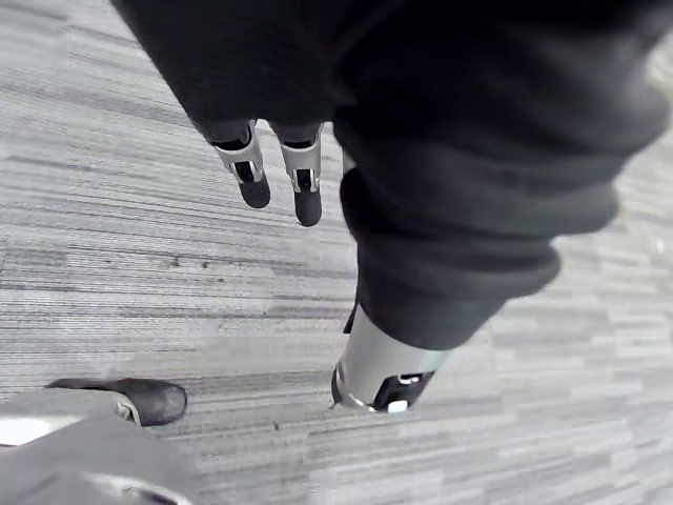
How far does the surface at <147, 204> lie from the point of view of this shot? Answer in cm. 51.2 centimetres
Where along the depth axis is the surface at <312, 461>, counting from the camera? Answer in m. 0.541 metres
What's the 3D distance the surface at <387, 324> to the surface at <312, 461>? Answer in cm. 55.3 centimetres
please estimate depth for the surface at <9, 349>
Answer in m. 0.424 metres
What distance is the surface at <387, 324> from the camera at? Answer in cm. 9.5 centimetres
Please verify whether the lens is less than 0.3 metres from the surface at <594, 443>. no
